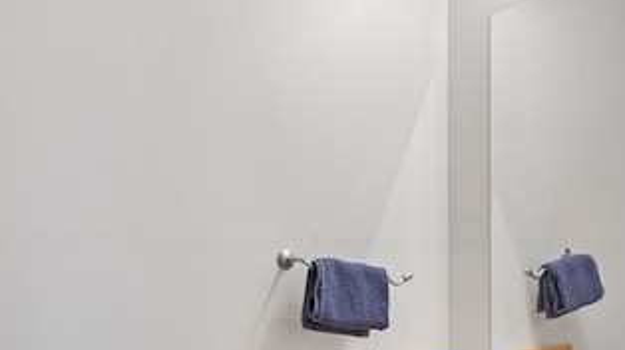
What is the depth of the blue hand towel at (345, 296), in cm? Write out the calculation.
Endpoints: (303, 296), (389, 296)
Actual size ≈ 22.6 cm
Size in pixels = 389 − 303 = 86 px
Focal length ≈ 530 px
Depth = focal length × actual size ÷ size in pixels = 530 × 22.6 ÷ 86 = 139.3 cm
